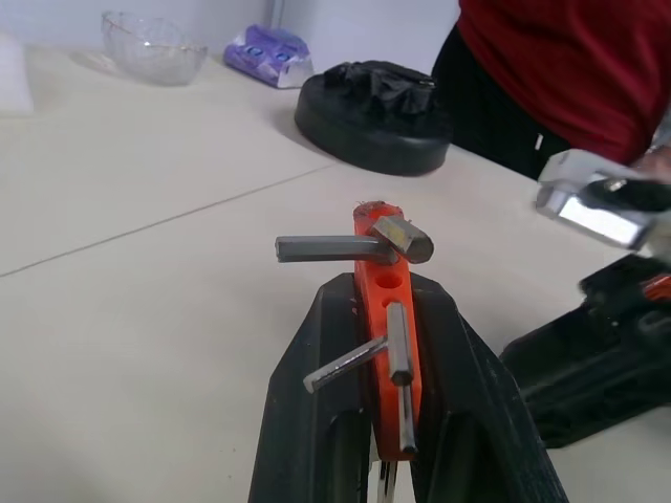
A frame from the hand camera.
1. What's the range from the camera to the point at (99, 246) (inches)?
roughly 8.8 in
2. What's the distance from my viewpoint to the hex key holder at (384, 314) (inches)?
roughly 2.7 in
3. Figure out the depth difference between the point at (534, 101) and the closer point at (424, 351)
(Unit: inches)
roughly 20.5 in
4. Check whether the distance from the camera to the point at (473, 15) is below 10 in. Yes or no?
no
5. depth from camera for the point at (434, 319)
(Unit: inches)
roughly 2.8 in
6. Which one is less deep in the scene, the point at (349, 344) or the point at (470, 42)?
the point at (349, 344)
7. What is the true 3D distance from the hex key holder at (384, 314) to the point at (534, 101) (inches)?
roughly 24.9 in
